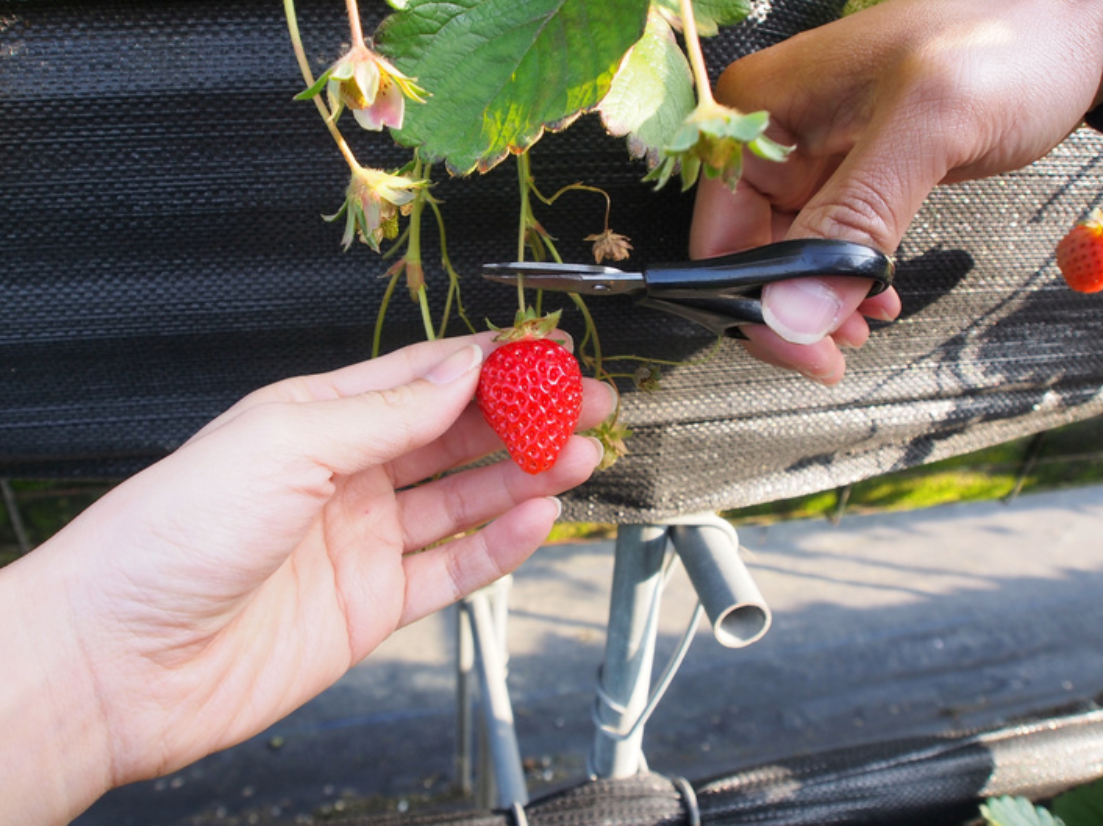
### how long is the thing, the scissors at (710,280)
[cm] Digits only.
15.3

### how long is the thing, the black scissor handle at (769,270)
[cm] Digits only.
9.0

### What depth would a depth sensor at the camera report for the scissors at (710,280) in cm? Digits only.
39.5

